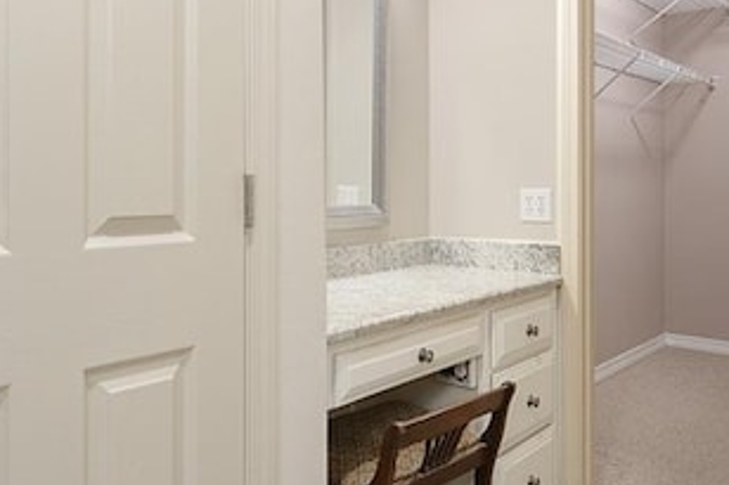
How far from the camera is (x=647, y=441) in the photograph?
9.93 feet

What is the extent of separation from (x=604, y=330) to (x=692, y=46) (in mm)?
1986

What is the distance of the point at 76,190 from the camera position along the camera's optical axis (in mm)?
982

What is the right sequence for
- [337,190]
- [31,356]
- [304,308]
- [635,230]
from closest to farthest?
[31,356]
[304,308]
[337,190]
[635,230]

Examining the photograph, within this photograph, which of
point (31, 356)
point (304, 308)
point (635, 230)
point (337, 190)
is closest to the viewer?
point (31, 356)

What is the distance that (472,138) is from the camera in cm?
248

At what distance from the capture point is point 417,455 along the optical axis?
5.63 ft

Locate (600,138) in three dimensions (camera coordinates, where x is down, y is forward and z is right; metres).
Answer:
(-0.60, 3.87, 1.32)

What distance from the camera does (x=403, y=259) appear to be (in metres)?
2.45

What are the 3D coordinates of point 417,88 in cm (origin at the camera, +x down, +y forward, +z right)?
(-58, 253, 20)

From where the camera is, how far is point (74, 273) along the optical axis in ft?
3.25

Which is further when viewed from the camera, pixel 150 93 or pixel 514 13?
pixel 514 13

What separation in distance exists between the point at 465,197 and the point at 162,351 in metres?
1.60

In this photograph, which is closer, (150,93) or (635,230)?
(150,93)

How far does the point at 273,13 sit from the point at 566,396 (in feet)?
5.48

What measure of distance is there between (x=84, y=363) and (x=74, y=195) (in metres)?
0.24

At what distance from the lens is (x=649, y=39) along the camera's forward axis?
4.36 m

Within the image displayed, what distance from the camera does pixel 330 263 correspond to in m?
2.19

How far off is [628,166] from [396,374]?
2.99 metres

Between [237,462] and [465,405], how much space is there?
1.86ft

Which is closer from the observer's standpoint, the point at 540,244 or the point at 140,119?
the point at 140,119

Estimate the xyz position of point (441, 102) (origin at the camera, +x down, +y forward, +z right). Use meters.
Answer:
(-0.53, 2.55, 0.28)

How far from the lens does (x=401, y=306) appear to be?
179 cm
